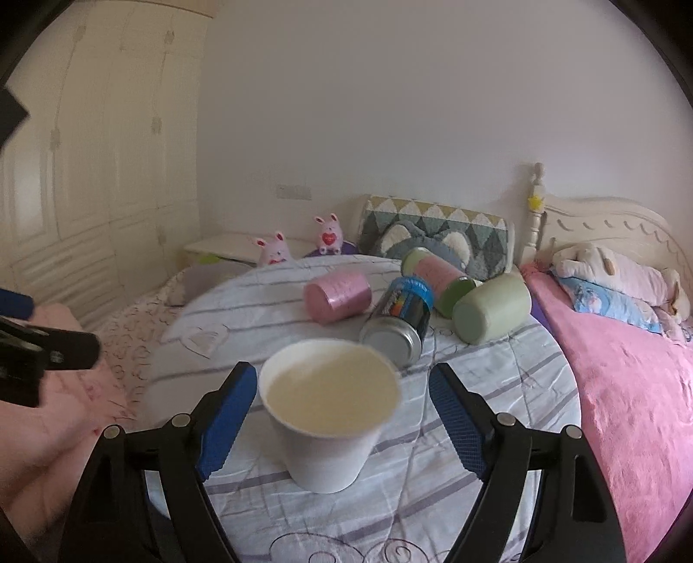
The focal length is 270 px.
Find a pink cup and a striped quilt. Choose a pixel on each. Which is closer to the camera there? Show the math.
Pink cup: at (338, 296), depth ≈ 31.8 cm
Striped quilt: at (426, 480), depth ≈ 14.8 cm
Comparison: 14.8 < 31.8
Closer: striped quilt
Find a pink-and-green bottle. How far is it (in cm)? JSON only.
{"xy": [433, 273], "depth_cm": 36.7}
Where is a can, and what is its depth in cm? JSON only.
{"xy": [401, 320], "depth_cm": 24.1}
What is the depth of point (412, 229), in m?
1.028
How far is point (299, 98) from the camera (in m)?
1.241
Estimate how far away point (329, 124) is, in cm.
125.4
